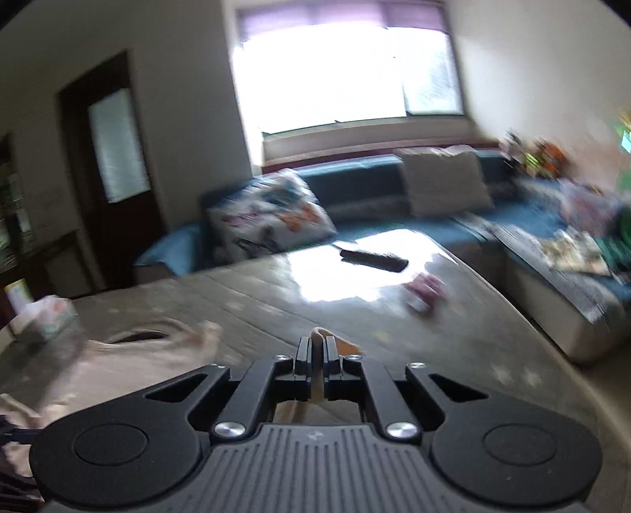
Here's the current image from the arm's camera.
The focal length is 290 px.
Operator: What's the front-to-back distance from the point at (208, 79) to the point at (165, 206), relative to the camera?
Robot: By about 0.36m.
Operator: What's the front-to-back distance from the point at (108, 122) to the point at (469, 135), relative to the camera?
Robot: By about 0.51m.
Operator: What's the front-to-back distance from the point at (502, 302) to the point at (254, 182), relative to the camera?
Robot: By about 1.48m.
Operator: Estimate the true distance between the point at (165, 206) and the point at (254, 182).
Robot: Best guess: 0.75m.
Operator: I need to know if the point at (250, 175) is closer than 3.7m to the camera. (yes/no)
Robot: Yes
